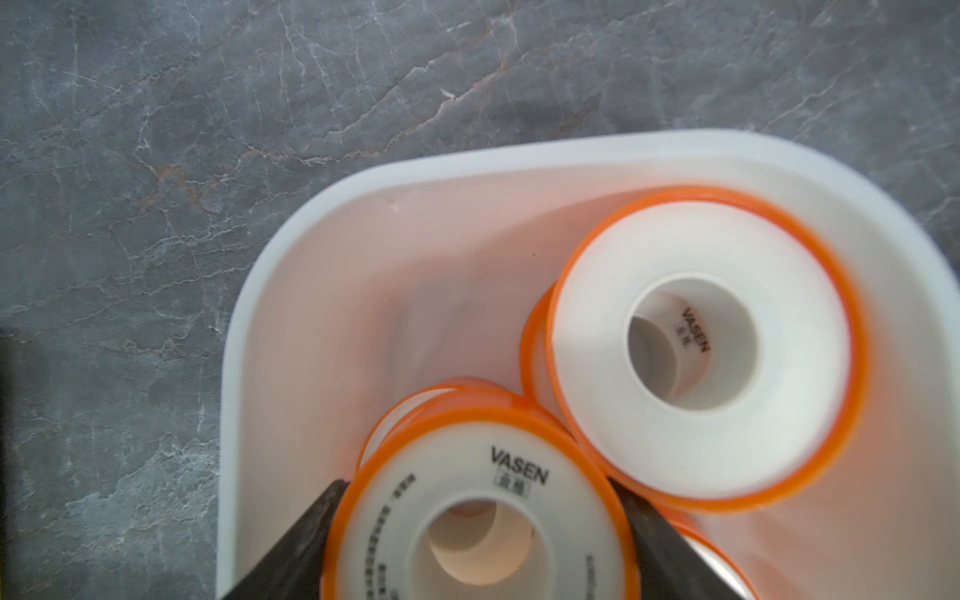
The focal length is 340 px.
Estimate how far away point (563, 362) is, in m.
0.085
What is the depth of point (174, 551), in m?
0.157
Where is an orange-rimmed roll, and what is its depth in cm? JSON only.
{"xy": [708, 344], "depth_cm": 9.8}
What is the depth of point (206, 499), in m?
0.157
